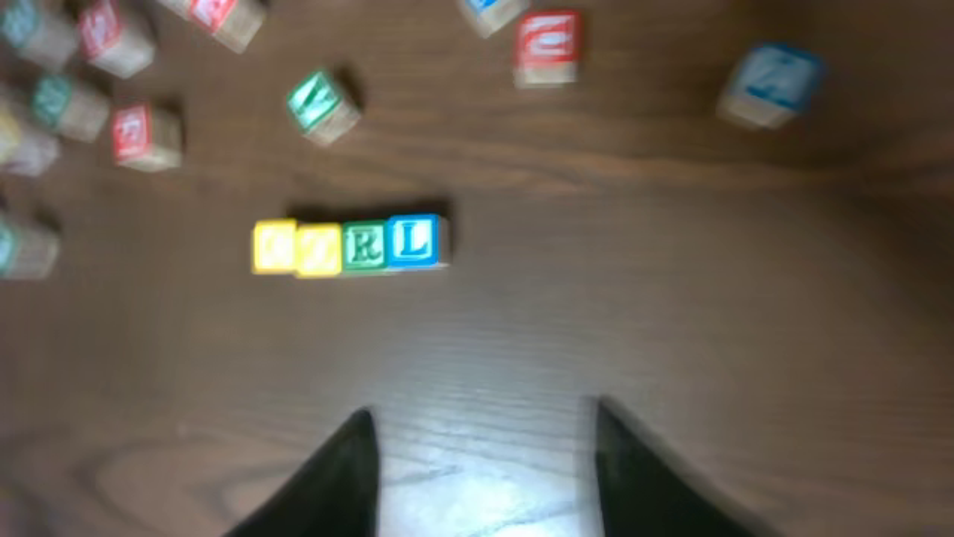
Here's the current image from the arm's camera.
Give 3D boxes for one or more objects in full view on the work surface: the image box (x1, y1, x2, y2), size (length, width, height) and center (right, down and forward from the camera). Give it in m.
- blue letter block: [720, 43, 821, 128], [0.038, 0.035, 0.031], [0.160, -0.099, 0.268] m
- blue letter block: [386, 215, 447, 270], [0.034, 0.030, 0.031], [-0.033, -0.015, 0.302] m
- yellow letter block: [253, 219, 297, 274], [0.045, 0.033, 0.030], [-0.133, -0.013, 0.321] m

